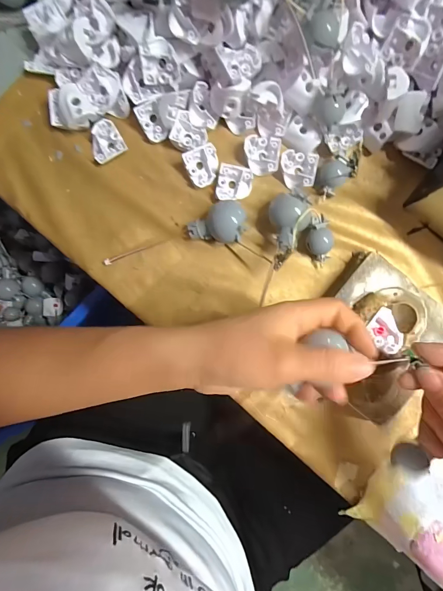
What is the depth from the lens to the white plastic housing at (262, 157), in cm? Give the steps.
Opposite edges: (257, 135), (257, 176)
Real size parallel to the image plane ≈ 3.8 cm
Apparent size = 176 − 135 = 41 px
Focal length ≈ 330 px
Depth = focal length × real size / apparent size = 330 × 3.8 / 41 = 30.6 cm
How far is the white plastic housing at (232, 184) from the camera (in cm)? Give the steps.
Opposite edges: (216, 181), (252, 181)
Real size parallel to the image plane ≈ 3.3 cm
Apparent size = 252 − 216 = 36 px
Depth = focal length × real size / apparent size = 330 × 3.3 / 36 = 30.2 cm
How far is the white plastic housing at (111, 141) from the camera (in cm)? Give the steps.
Opposite edges: (93, 123), (114, 159)
Real size parallel to the image plane ≈ 3.8 cm
Apparent size = √((114 − 93)² + (159 − 123)²) = 42 px
Depth = focal length × real size / apparent size = 330 × 3.8 / 42 = 29.9 cm
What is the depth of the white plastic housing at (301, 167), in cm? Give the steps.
Opposite edges: (293, 149), (293, 190)
Real size parallel to the image plane ≈ 3.8 cm
Apparent size = 190 − 149 = 41 px
Depth = focal length × real size / apparent size = 330 × 3.8 / 41 = 30.6 cm
